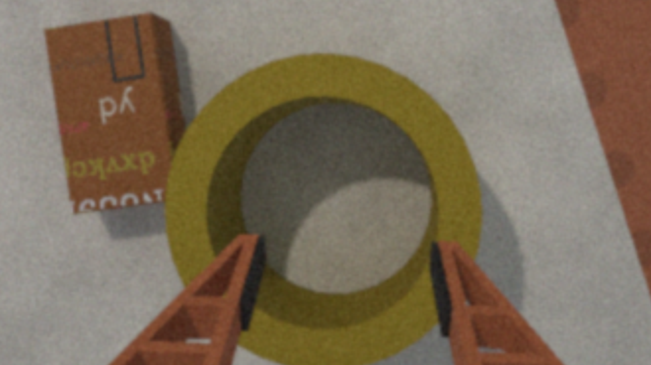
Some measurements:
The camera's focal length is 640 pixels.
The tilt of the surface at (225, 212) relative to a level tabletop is 90 degrees.
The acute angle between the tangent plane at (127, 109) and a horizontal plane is 0 degrees.
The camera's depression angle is 82 degrees.
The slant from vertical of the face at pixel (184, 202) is 90 degrees.
